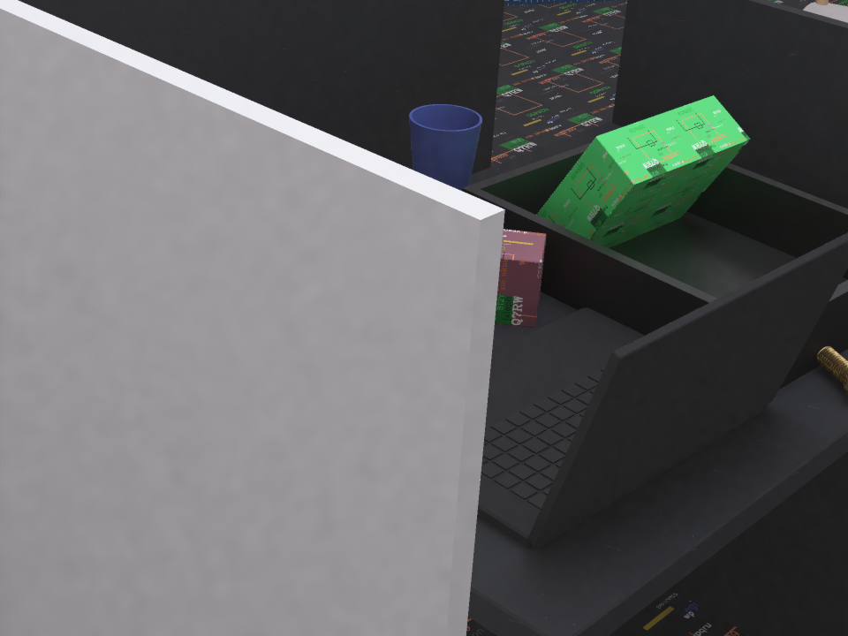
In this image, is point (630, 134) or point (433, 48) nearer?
point (630, 134)

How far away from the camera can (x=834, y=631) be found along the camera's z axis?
6.643ft

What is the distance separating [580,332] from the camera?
1435 mm

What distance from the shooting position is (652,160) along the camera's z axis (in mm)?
1510

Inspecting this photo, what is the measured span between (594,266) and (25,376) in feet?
1.901

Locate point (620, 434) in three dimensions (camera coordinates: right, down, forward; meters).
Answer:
(0.151, 0.089, 1.113)

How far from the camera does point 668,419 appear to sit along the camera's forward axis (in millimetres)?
1170

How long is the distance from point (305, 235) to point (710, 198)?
0.922m

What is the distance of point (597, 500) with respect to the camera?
1.178m

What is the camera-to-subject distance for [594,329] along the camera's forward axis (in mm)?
1442

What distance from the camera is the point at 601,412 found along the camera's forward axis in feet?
3.456

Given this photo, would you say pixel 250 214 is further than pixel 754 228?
No

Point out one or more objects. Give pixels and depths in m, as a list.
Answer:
- box (645, 173): 1.493 m

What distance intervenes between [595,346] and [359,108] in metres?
0.635

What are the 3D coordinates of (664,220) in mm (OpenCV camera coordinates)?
(277, -112, 1673)

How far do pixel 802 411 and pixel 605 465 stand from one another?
0.998ft

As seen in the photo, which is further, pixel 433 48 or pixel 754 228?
pixel 433 48

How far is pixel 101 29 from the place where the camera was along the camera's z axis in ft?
5.121
